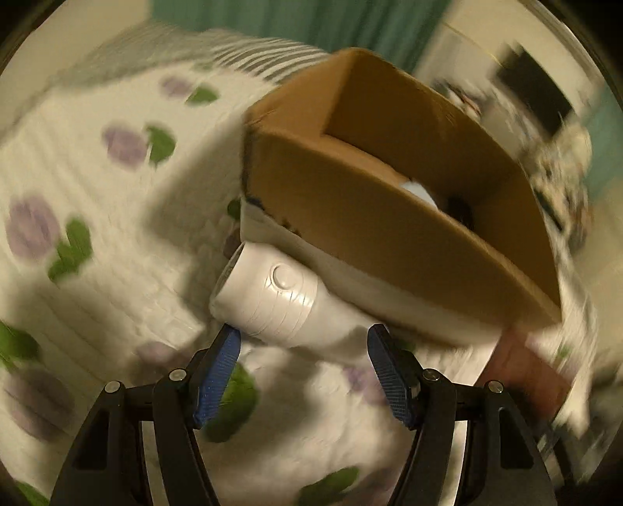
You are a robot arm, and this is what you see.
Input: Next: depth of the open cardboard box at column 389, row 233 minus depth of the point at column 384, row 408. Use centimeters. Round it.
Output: -4
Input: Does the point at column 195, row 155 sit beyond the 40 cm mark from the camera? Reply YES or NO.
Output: NO
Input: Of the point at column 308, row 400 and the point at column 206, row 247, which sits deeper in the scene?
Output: point at column 206, row 247
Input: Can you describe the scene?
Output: A two-fingered gripper with blue pads reaches toward a white flashlight-like object lying on a bedspread printed with purple flowers and green leaves. An open cardboard box sits just behind it, with a reddish-brown object to the right. Teal curtains and a blurry dark screen-like shape are in the background.
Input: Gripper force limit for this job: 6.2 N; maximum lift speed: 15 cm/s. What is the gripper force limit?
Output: The gripper force limit is 6.2 N.
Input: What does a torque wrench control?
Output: How tightly a fastener is turned
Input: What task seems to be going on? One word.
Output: Grasping
